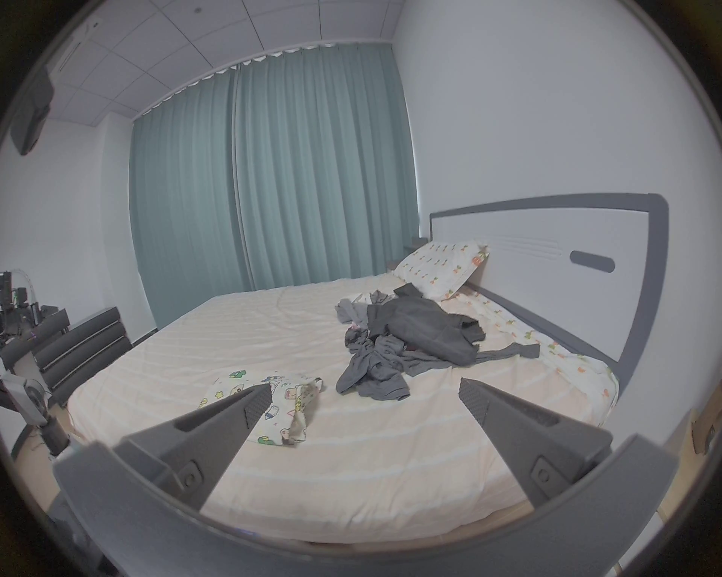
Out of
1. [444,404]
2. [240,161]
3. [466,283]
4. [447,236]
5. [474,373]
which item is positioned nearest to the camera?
[444,404]

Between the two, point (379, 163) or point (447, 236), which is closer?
point (447, 236)

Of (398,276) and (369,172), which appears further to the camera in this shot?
(369,172)

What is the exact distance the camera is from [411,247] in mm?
1762

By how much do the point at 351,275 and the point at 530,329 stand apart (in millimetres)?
1525

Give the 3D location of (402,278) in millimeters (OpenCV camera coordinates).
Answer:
(282, -77, 1295)

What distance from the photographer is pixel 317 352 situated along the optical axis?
0.625 m

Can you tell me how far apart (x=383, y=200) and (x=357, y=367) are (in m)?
1.665

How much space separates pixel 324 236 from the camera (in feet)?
5.705

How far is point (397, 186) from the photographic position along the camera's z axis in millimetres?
1689

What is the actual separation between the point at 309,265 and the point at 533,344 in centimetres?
172.2

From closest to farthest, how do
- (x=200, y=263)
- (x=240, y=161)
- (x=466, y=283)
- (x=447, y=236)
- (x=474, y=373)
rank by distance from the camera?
(x=474, y=373)
(x=466, y=283)
(x=447, y=236)
(x=240, y=161)
(x=200, y=263)

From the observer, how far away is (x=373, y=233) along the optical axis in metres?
1.818

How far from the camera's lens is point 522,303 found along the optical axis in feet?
2.107

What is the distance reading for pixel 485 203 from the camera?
0.803 metres

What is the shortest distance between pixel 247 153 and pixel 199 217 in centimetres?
79.5

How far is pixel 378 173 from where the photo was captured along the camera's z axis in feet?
5.388

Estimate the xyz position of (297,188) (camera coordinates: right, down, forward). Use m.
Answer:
(-0.577, -0.918, 1.595)

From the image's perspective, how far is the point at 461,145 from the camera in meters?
0.870

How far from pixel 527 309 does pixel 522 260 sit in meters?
0.193

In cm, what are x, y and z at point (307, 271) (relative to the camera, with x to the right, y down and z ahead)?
(-50.9, -17.2, 180.0)

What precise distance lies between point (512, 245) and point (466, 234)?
1.211 feet

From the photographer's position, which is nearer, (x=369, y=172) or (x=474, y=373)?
(x=474, y=373)
